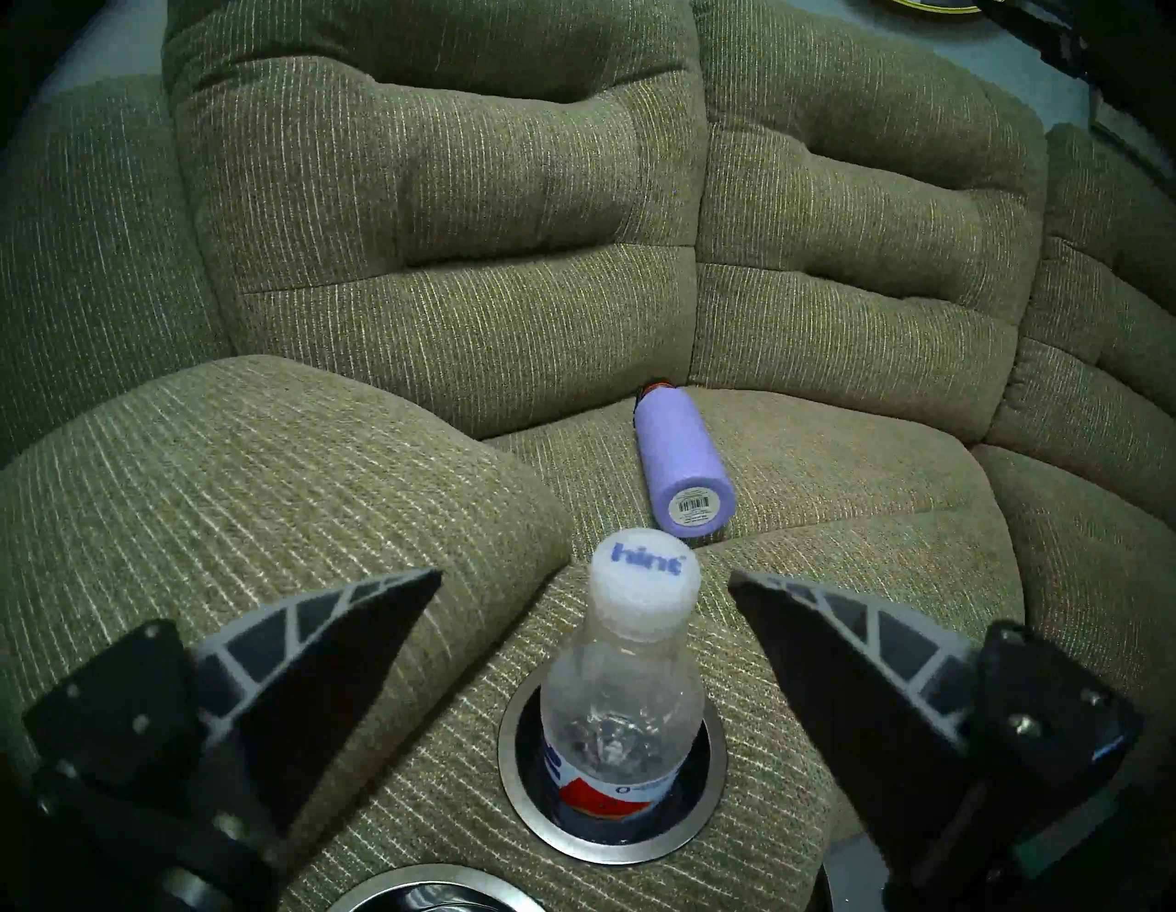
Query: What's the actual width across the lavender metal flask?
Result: approximately 7.0cm
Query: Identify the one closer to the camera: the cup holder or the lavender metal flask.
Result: the cup holder
